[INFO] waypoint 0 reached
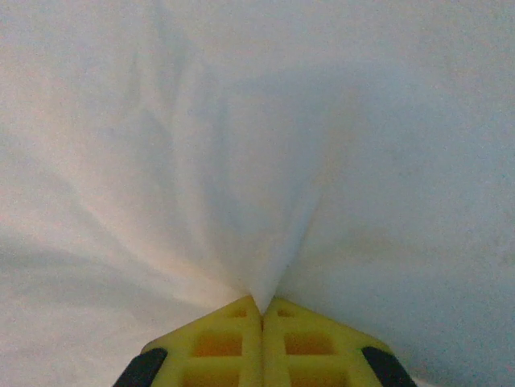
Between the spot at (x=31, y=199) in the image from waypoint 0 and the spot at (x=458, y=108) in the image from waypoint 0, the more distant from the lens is the spot at (x=31, y=199) in the image from waypoint 0.
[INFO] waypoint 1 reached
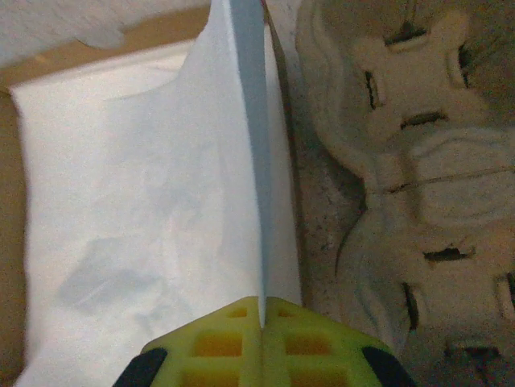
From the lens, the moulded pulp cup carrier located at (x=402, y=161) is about 12.6 cm away.
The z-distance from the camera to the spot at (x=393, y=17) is 14.9 cm.
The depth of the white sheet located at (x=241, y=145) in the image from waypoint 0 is 8.6 cm.
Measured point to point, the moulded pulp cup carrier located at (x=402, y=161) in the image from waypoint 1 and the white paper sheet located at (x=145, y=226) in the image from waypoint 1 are 15.3 cm apart.
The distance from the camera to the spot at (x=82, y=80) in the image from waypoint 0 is 8.8 cm.
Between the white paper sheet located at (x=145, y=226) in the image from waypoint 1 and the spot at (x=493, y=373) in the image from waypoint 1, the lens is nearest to the spot at (x=493, y=373) in the image from waypoint 1.
